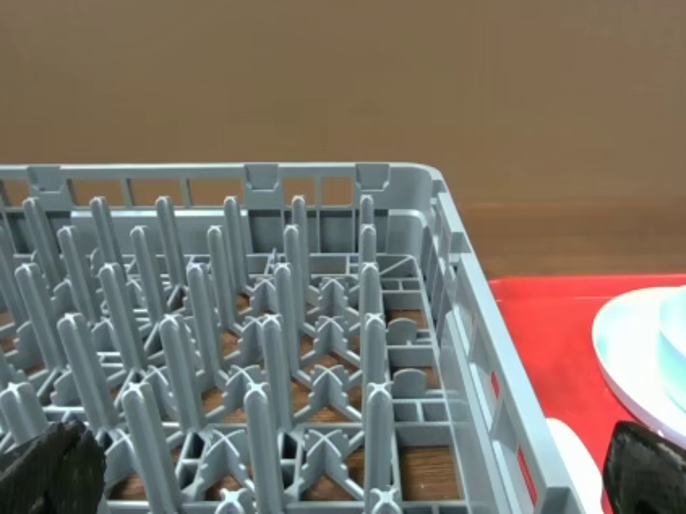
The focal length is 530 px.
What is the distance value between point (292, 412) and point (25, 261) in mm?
292

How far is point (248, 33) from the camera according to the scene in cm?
53.1

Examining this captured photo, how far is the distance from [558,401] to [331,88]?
383mm

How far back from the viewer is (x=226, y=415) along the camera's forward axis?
1.063ft

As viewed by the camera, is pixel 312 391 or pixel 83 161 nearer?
pixel 312 391

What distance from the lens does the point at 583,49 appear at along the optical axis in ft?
1.794

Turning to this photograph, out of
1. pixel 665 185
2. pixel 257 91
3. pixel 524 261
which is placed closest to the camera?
pixel 524 261

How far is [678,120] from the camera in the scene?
58.9 cm

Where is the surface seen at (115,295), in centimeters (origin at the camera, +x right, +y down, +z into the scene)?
(-14.0, 2.4, 32.7)

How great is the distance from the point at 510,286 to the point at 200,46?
1.257 ft

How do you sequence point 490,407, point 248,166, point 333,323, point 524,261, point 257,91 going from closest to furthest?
point 490,407
point 333,323
point 248,166
point 524,261
point 257,91

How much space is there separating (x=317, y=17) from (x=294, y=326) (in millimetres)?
335

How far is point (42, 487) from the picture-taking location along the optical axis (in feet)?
0.260

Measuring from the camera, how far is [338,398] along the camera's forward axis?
32.4 centimetres

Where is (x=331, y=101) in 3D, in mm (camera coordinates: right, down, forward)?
(-12, -167, 566)

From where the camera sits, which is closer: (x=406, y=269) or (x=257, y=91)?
(x=406, y=269)

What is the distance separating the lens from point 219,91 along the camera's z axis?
1.834ft

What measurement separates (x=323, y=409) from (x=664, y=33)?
525mm

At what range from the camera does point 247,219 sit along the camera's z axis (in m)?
0.468

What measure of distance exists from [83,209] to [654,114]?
0.605 meters

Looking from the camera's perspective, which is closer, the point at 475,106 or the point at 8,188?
the point at 8,188

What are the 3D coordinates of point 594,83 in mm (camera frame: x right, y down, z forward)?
(273, -189, 565)

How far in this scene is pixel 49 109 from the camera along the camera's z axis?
0.564 meters
